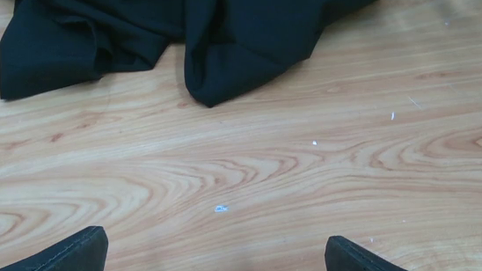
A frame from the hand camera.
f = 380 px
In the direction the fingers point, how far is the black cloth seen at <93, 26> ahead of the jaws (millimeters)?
194
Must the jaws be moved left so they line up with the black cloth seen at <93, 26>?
yes
